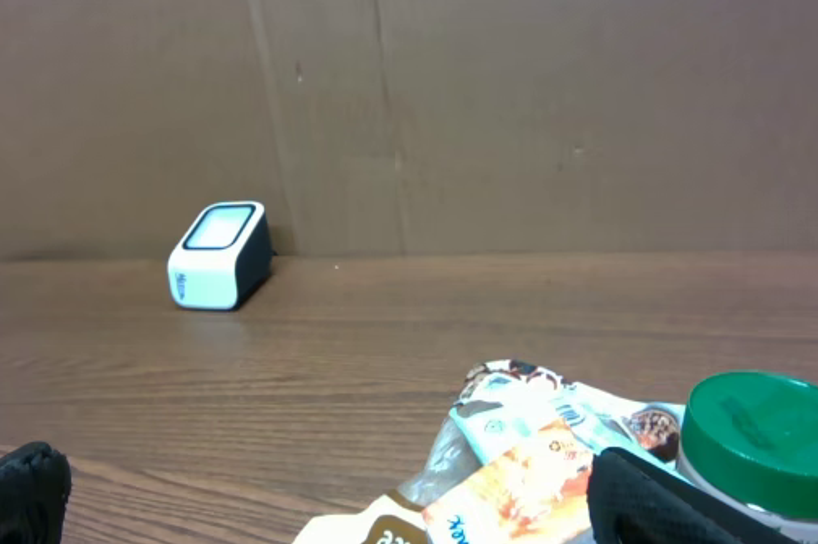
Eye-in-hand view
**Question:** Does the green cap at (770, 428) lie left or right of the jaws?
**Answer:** Right, that's it.

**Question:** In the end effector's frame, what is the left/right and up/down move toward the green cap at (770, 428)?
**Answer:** You'd move 18.1 centimetres right and 7.7 centimetres down.

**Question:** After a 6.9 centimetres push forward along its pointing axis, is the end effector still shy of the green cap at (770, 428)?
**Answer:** yes

